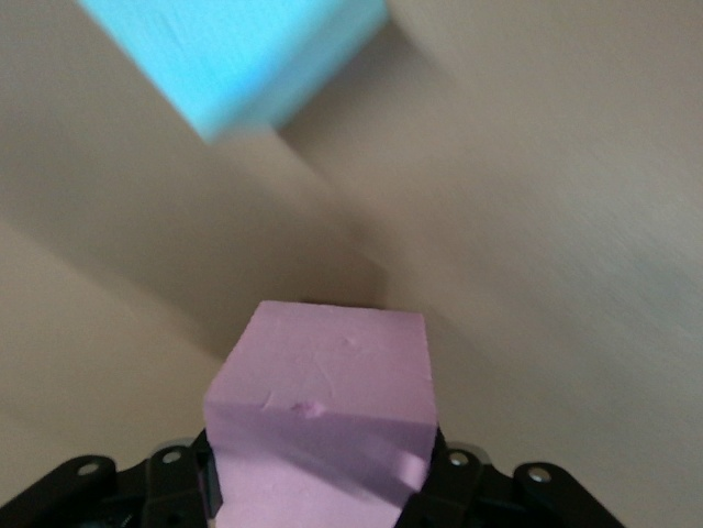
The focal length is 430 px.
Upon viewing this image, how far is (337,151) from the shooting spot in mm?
167

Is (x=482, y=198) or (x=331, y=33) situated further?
(x=482, y=198)

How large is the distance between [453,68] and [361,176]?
0.167 ft

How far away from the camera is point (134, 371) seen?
0.713ft

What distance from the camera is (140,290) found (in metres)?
0.200

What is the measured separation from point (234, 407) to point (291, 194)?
0.303ft

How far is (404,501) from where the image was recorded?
0.386ft

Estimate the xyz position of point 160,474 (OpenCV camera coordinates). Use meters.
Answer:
(-0.048, 0.051, 0.104)

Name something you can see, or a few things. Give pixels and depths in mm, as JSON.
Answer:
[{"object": "teal-blue block", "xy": [236, 56], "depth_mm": 103}, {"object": "pink block", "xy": [324, 425], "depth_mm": 110}]

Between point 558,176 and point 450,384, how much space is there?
102 millimetres

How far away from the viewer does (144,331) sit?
20.8cm

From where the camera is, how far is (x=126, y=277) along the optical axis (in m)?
0.198

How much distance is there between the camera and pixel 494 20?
145mm

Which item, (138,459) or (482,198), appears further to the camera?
(138,459)

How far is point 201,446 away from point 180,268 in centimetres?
9.5

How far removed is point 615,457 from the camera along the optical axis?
202 mm

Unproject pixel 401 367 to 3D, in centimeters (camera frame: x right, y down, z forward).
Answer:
(1.4, 3.0, 12.9)
